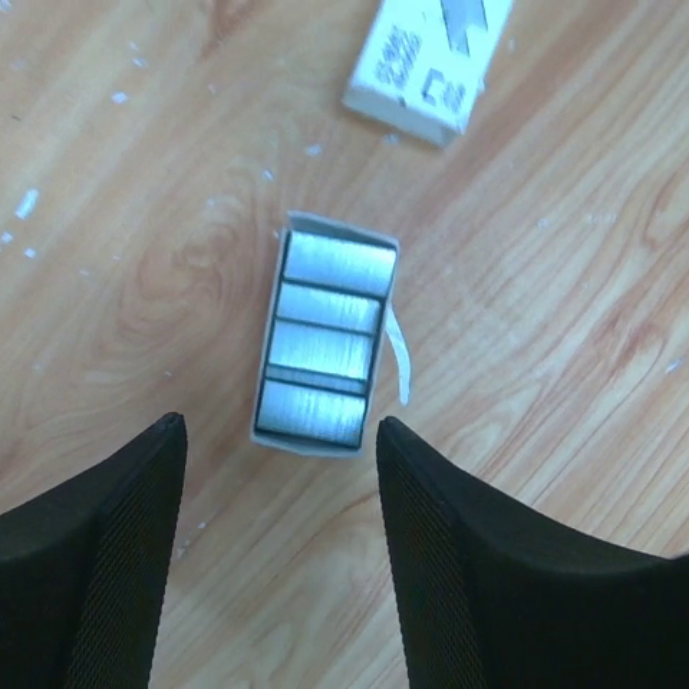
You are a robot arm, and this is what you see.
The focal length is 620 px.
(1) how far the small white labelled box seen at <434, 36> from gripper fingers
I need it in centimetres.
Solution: Distance from the fingertips to the small white labelled box: 10.3 centimetres.
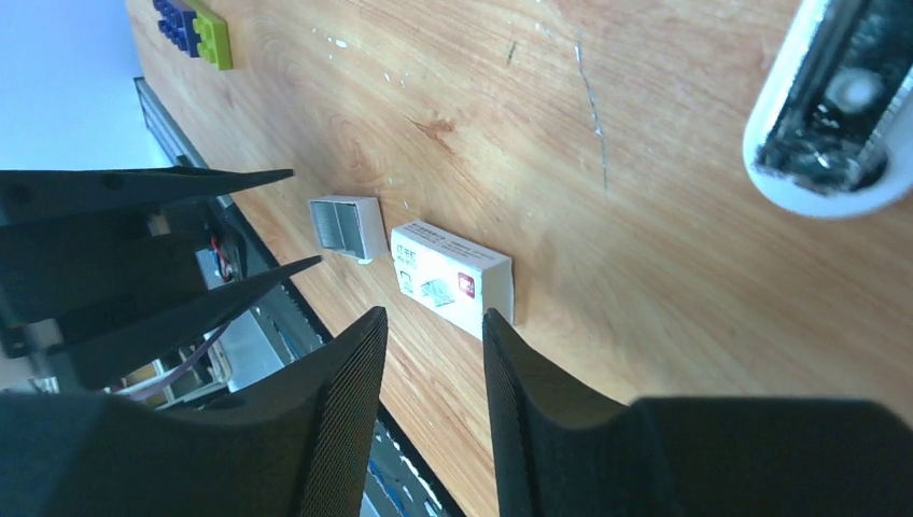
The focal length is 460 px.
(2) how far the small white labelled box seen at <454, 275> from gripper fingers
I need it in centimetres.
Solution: Distance from the fingertips to the small white labelled box seen at <454, 275>: 2.3 centimetres.
